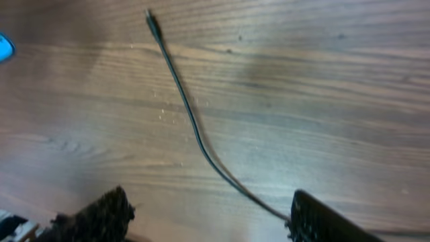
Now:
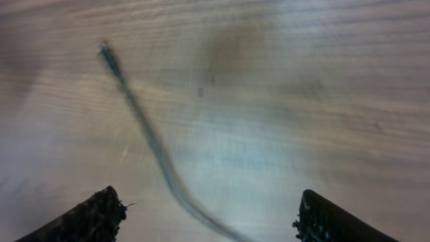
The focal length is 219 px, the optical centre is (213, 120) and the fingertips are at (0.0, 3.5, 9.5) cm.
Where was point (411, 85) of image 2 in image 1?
out of view
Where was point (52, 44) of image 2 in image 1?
[109, 12]
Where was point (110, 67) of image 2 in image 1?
[154, 30]
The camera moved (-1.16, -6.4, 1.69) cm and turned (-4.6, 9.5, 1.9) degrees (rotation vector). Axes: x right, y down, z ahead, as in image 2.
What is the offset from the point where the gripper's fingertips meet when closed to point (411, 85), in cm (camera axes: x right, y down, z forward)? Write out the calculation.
Same point in image 1: out of view, so can't triangulate
Depth by eye ≈ 17.1 cm
Right of the camera ≈ 15.7 cm
Down from the camera ≈ -2.7 cm
From the fingertips = (right, down, depth) − fingertips = (15.7, -2.7, 17.1) − (0.0, 3.5, 9.5) = (15.7, -6.2, 7.6) cm
If I closed now, would that point be between the fingertips? no
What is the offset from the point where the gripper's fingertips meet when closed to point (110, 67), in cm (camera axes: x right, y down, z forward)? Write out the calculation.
Same point in image 1: (154, 30)
Lens distortion: small
Without the rotation = (154, 30) rotated by (4.6, -9.5, -1.9) degrees = (106, 5)
Disparity in y = 5 − 67 = -62 px
Pixels from centre = 5 − 120 = -115 px
Depth = (focal length × move down − pixels from centre × move ahead) / disparity = (219 × (-6.4) − (-115) × 1.69) / (-62) = (-1401.6 − (-194.35)) / (-62) = -1207.25 / (-62) = 19.5 cm
Right of the camera = (x − centre x) × depth / focal length = (110 − 213) × 19.5 / 219 = -9.2 cm
Down from the camera = (y − centre y) × depth / focal length = (67 − 120) × 19.5 / 219 = -4.7 cm
From the fingertips = (right, down, depth) − fingertips = (-9.2, -4.7, 19.5) − (0.0, 3.5, 9.5) = (-9.2, -8.2, 10.0) cm
If I closed now, would that point be between the fingertips? no
